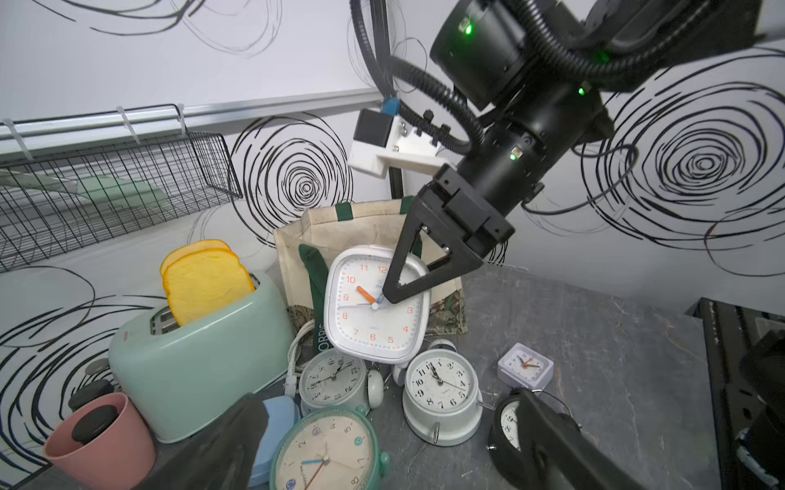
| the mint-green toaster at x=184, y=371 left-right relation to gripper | Left |
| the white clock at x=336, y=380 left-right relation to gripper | Left |
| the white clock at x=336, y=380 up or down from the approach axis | Down |
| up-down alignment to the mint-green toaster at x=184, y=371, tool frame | Down 226 mm |
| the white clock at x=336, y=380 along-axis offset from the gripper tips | 229 mm |
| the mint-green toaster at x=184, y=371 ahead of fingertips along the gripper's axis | 203 mm |
